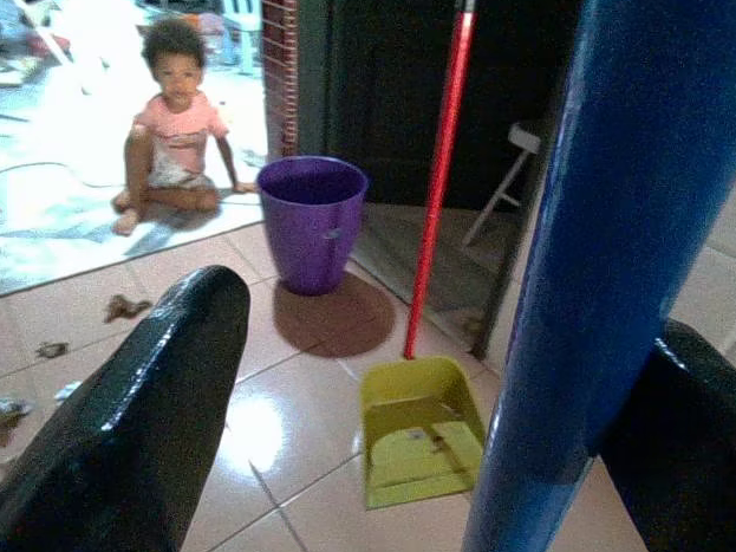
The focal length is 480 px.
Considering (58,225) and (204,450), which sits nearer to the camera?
(204,450)

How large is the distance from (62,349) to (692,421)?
117.3 centimetres

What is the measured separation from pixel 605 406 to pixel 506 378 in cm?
1.6

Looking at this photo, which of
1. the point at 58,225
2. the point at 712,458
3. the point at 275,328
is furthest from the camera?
the point at 58,225

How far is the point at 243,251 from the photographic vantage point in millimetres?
1364

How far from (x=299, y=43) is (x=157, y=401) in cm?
146.7

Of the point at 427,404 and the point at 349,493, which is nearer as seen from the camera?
the point at 349,493

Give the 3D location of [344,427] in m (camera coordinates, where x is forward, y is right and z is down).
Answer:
(0.959, -0.048, 0.304)

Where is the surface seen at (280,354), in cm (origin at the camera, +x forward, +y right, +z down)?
(108.5, -19.9, 17.7)

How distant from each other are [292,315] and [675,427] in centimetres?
115.3

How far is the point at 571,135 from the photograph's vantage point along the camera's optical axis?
0.060 metres

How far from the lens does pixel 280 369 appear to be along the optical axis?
3.449ft

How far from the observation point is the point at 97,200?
4.693 feet

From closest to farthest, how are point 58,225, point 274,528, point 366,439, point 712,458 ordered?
point 712,458
point 274,528
point 366,439
point 58,225

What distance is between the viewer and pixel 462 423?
39.40 inches

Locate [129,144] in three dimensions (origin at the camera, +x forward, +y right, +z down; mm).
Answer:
(1395, -701, -385)

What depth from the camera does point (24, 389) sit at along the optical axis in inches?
36.33

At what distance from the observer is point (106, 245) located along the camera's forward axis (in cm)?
128.2

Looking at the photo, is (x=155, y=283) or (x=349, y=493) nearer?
(x=349, y=493)

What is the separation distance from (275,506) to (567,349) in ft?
2.882

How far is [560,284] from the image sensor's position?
66 mm

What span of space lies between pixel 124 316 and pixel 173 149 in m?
0.627

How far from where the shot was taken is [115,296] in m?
1.136
